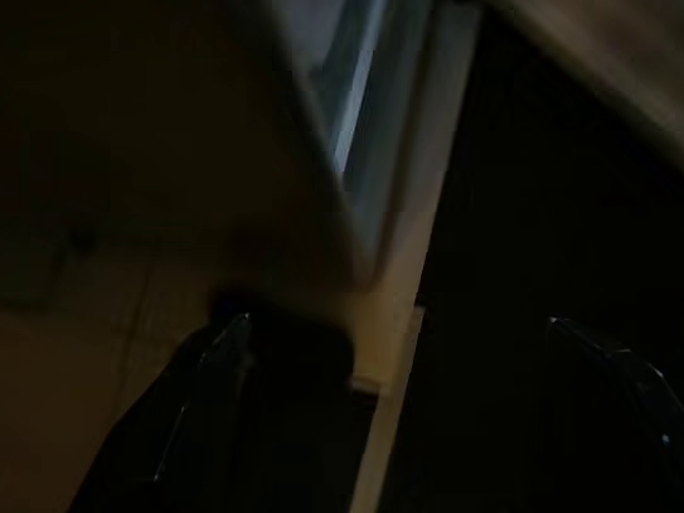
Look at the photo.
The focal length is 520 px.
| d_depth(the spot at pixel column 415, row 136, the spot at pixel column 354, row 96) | 30.0 cm |
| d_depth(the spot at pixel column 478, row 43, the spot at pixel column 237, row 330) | 65.6 cm |
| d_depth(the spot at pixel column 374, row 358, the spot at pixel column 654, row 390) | 61.2 cm |
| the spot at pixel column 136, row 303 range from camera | 75.8 cm |
